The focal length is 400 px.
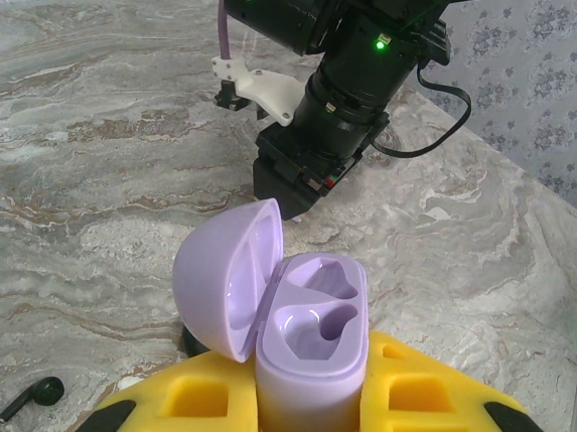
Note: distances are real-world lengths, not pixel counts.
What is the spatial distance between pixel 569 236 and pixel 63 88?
641 mm

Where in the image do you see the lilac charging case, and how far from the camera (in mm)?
(312, 347), 76 mm

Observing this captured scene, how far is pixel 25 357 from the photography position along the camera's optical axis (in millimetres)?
249

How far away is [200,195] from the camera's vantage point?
36.8 centimetres

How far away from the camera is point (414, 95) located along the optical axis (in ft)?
2.048

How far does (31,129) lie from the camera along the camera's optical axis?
354 millimetres

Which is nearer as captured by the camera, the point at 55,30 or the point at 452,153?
the point at 55,30

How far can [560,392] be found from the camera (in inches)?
14.19

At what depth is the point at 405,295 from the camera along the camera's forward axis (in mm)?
373

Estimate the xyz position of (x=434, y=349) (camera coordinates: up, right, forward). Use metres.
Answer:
(-0.119, 0.129, 0.345)

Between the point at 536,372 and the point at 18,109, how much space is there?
21.29 inches

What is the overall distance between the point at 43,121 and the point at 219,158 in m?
0.160

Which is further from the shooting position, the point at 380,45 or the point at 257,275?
the point at 380,45

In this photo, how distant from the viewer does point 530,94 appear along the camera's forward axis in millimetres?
606

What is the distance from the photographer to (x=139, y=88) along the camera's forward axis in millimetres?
430

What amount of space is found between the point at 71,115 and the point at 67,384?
248 millimetres

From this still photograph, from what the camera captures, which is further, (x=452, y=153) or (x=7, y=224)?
(x=452, y=153)

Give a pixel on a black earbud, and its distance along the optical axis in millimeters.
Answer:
(31, 397), 234 millimeters

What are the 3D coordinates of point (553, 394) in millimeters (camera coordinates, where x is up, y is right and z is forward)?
(-166, 246, 356)
